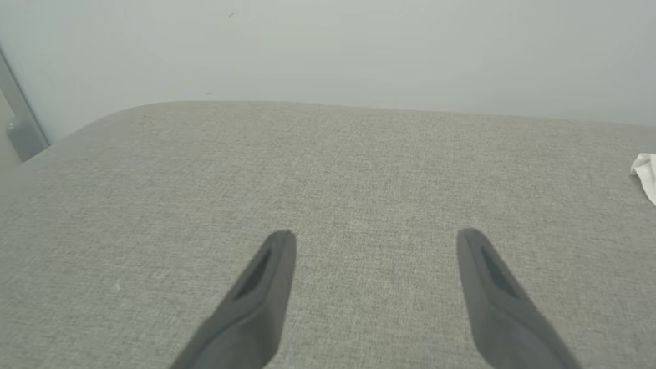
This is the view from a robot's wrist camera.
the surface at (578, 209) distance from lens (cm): 22
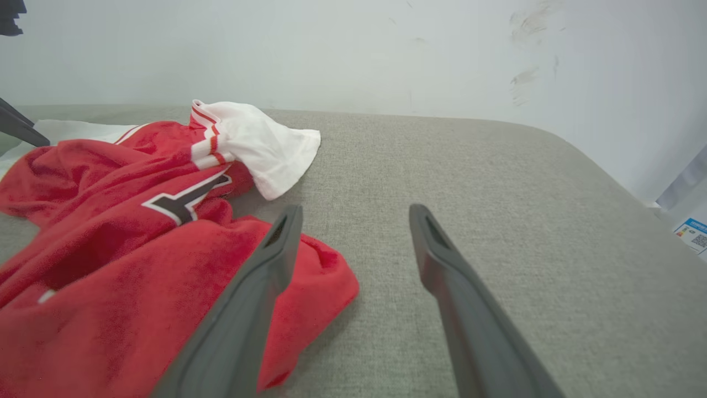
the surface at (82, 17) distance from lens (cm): 43
